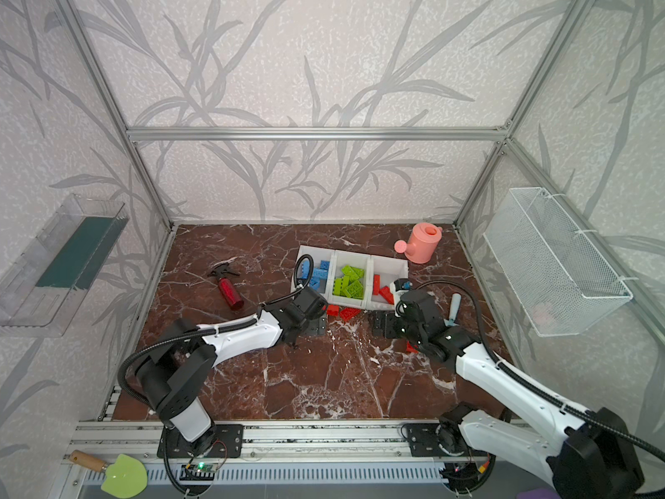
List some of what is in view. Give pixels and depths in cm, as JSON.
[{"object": "green lego", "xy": [348, 270], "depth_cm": 105.8}, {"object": "red lego by bin", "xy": [346, 314], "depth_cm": 95.3}, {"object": "green lego near bottle", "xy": [338, 282], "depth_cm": 101.7}, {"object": "green lego", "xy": [355, 290], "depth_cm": 98.2}, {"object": "green lego", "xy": [346, 291], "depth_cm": 96.8}, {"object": "red lego", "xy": [376, 282], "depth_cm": 101.4}]
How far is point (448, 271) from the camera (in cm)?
108.0
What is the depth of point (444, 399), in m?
0.818
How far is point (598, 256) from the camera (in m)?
0.660
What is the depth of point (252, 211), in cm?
123.7
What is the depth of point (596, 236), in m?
0.691
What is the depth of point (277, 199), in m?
1.192
